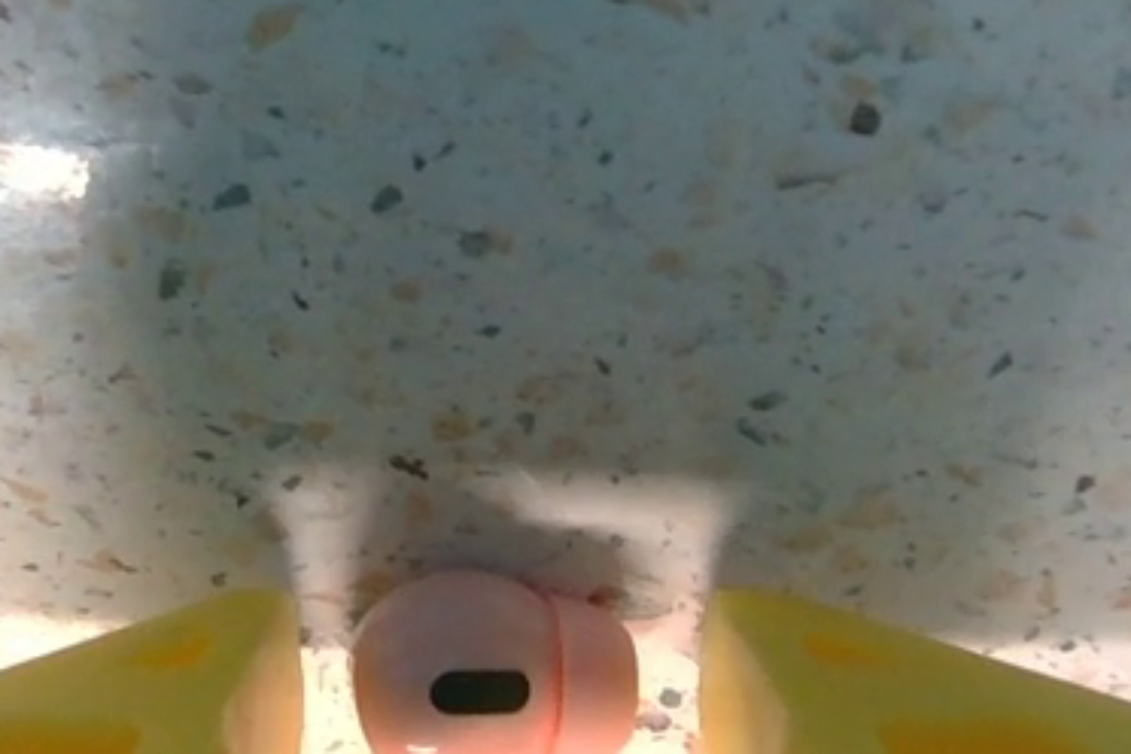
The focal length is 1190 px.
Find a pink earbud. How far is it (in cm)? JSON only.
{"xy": [494, 679], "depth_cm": 8.5}
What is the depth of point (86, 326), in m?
0.082
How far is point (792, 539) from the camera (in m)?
0.089
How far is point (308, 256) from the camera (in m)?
0.079
